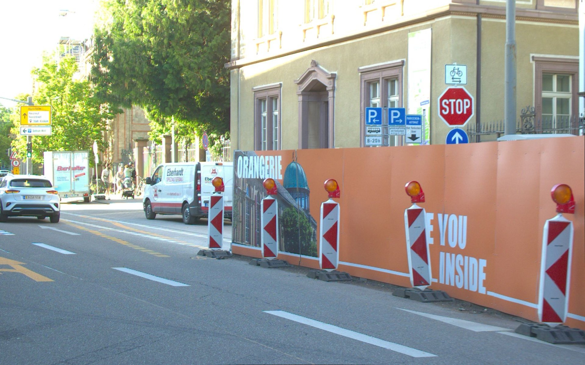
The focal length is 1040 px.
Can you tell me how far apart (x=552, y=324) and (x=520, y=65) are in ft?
48.7

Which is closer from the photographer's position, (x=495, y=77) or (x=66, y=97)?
(x=495, y=77)

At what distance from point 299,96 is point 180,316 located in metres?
25.9

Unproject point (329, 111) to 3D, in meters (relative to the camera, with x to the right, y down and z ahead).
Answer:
(1.32, -2.29, 35.68)

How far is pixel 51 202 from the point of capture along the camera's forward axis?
31.4 m

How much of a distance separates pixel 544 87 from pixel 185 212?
12.0 meters

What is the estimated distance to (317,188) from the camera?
16.9 metres

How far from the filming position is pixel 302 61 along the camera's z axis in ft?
119

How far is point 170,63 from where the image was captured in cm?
4278

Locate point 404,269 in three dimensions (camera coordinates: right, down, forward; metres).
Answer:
(1.58, 1.25, 14.48)

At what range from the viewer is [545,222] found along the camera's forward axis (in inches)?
434

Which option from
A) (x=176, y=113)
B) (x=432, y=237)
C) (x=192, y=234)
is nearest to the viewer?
(x=432, y=237)

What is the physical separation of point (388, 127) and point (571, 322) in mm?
14724

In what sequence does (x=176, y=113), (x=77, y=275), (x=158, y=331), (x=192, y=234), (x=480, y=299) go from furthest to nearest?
1. (x=176, y=113)
2. (x=192, y=234)
3. (x=77, y=275)
4. (x=480, y=299)
5. (x=158, y=331)

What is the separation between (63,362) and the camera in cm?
815

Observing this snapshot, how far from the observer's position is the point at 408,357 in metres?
8.86

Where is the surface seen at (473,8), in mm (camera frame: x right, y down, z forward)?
(4691, -4332, 26705)

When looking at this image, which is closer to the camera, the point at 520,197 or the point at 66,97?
the point at 520,197

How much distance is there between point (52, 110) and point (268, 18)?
892 inches

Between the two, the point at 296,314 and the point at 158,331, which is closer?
the point at 158,331

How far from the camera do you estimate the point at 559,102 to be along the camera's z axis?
106 feet

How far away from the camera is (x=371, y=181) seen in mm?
15618

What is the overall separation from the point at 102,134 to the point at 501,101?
36.7 metres
